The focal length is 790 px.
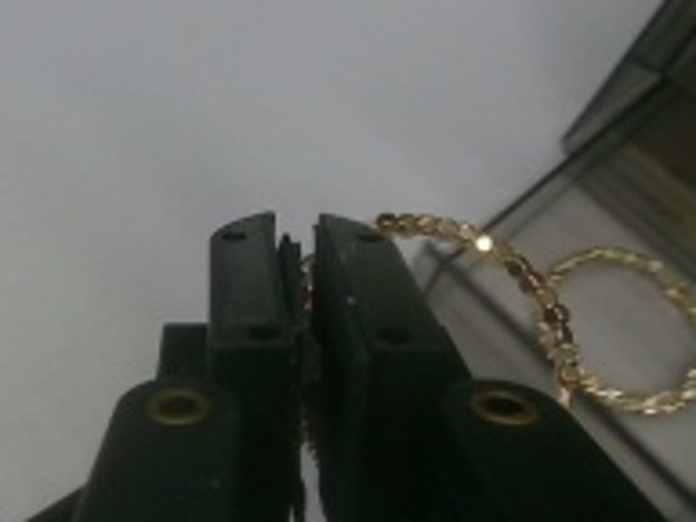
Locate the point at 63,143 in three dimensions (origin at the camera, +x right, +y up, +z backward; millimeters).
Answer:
(-78, 33, -208)

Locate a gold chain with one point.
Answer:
[614,335]

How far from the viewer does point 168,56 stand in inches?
9.06

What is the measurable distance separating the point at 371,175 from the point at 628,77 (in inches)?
2.69

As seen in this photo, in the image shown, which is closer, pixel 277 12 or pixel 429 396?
pixel 429 396

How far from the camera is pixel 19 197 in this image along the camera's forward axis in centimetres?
19.7

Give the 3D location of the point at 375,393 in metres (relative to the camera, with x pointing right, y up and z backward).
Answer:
(0.002, -0.012, -0.076)

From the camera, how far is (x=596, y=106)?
0.718 feet

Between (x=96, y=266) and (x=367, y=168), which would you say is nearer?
(x=96, y=266)

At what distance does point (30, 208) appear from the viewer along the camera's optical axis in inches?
7.73

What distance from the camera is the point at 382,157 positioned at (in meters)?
0.227

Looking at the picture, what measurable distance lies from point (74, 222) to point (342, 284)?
5.12 inches

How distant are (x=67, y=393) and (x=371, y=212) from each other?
3.65 inches

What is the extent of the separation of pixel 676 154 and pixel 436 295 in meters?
0.087

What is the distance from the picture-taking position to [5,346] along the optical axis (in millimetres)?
178

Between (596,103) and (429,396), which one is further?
(596,103)

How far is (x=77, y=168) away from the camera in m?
0.205

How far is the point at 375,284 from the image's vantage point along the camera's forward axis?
8.8 centimetres
